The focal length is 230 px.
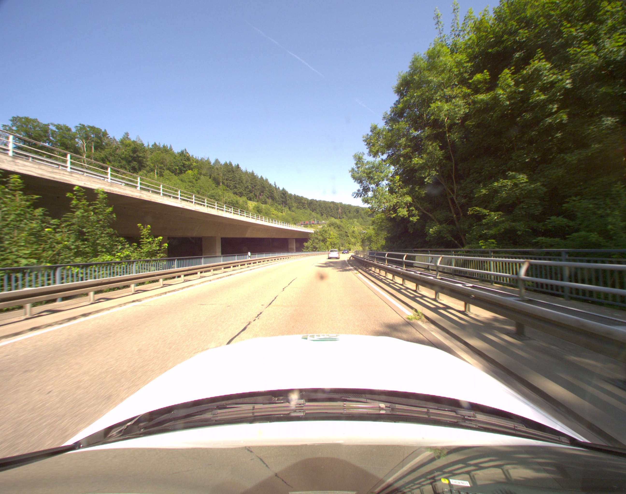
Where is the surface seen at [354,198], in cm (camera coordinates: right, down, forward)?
(249, -312, 1567)

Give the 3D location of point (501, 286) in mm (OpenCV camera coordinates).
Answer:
(6061, 1346, 7728)

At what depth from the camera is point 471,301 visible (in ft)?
13.9

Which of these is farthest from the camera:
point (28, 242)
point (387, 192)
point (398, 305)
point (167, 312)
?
point (387, 192)

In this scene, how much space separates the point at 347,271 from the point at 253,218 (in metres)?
33.9

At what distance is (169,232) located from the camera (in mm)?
27835

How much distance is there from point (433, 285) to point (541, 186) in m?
9.49

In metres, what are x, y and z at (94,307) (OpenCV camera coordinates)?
(-5.53, 1.51, 5.82)

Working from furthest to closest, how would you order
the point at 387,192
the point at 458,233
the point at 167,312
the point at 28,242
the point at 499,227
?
the point at 458,233 → the point at 387,192 → the point at 499,227 → the point at 28,242 → the point at 167,312

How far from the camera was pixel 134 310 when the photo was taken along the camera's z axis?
18.5ft

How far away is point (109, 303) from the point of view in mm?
6213

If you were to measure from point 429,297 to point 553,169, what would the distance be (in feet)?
29.7

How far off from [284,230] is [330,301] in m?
68.1

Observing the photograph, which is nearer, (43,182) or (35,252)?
(35,252)

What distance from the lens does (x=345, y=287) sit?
932cm

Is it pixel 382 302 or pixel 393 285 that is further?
pixel 393 285

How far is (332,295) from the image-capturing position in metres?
7.65

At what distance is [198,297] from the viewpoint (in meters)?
7.30

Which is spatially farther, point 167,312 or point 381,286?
point 381,286

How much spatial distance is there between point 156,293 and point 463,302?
8.68 meters

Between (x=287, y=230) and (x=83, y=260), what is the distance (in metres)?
66.7

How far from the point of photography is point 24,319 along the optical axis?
475 cm

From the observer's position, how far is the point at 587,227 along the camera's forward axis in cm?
750
